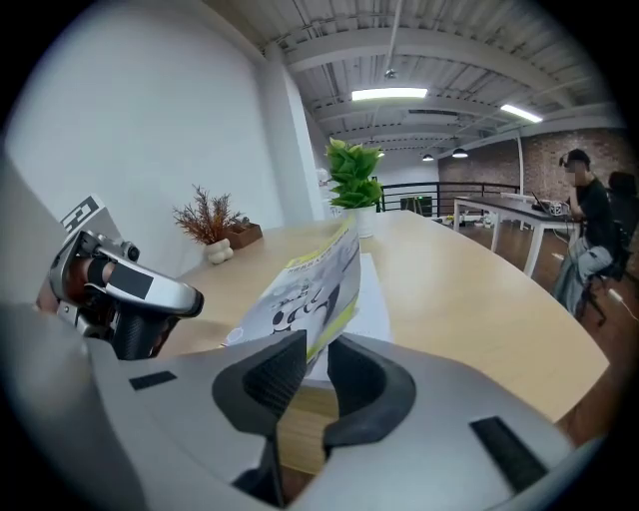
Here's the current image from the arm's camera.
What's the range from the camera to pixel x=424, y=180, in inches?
171.2 in
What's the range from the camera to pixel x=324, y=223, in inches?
32.2 in
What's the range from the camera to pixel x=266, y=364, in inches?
2.4 in
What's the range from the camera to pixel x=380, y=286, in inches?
8.7 in
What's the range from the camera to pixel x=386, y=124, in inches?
132.9 in
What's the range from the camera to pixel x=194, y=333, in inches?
7.4 in
